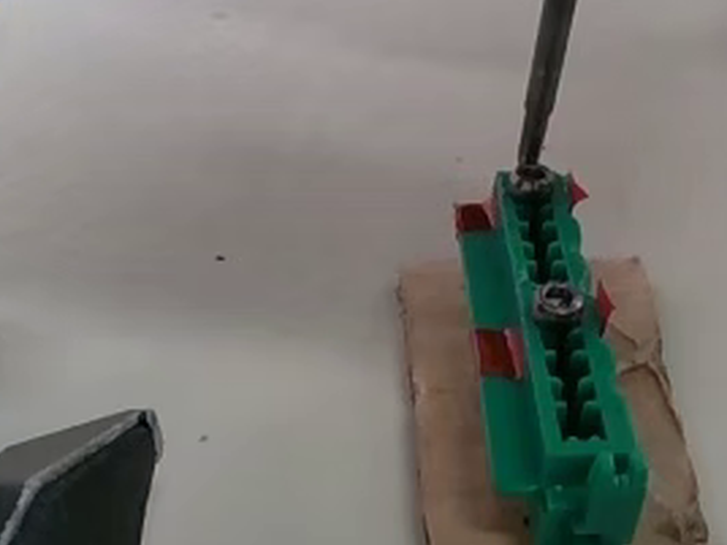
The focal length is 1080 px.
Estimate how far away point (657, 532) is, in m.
0.101
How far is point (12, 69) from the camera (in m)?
0.171
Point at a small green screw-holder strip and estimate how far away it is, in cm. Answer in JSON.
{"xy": [560, 435], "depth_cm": 9.6}
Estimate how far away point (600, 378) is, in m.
0.100
